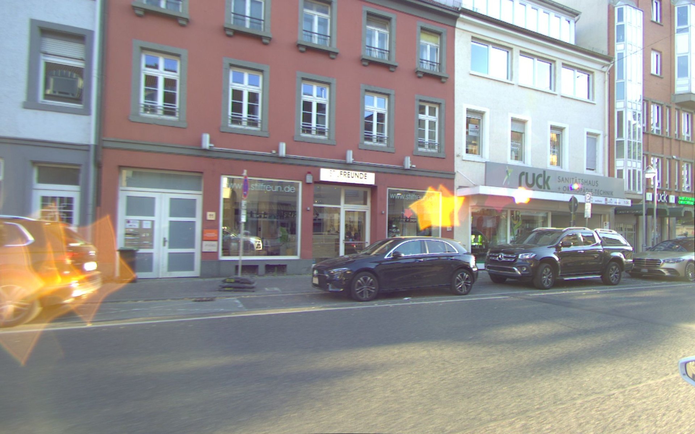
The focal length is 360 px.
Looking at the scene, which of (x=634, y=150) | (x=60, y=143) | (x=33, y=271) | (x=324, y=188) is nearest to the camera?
(x=33, y=271)

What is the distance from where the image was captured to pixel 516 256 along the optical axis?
33.6 feet

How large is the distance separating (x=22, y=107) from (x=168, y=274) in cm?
541

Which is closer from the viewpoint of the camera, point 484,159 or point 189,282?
point 189,282

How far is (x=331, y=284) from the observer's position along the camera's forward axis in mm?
7673

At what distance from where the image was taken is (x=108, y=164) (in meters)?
9.74

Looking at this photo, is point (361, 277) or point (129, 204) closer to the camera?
point (361, 277)

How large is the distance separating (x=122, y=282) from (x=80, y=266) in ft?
12.4

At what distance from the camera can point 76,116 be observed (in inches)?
373

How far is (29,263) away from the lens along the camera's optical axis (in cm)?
545

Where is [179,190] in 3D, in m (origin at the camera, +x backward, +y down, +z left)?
(-10.70, -0.85, 5.11)

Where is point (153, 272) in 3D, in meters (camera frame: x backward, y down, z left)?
(-10.40, 1.47, 5.73)

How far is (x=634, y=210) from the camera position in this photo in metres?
17.1

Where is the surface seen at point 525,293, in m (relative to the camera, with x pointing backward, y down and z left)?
(-9.92, 1.98, -4.89)

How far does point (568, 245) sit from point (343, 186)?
24.9 ft

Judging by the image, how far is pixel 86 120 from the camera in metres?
9.58

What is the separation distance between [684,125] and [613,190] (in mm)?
10128

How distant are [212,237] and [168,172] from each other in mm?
2239

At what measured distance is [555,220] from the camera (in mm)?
19839

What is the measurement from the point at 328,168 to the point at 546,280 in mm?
7495

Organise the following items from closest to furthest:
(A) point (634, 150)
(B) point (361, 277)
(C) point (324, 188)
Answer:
(B) point (361, 277) → (C) point (324, 188) → (A) point (634, 150)

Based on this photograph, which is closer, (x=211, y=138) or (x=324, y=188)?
(x=211, y=138)

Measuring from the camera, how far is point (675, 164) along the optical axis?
20.4m
